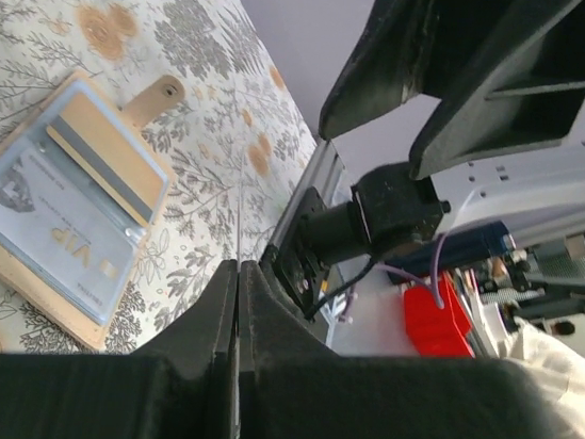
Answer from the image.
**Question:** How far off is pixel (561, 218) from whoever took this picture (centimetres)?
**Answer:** 74.6

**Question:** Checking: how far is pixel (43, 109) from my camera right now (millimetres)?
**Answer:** 253

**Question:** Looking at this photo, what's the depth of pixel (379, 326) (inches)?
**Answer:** 26.1

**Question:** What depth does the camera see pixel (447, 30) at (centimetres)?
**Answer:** 20.6

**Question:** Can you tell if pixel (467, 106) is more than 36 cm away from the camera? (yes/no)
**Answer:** No

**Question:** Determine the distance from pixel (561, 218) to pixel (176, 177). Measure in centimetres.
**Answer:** 63.6

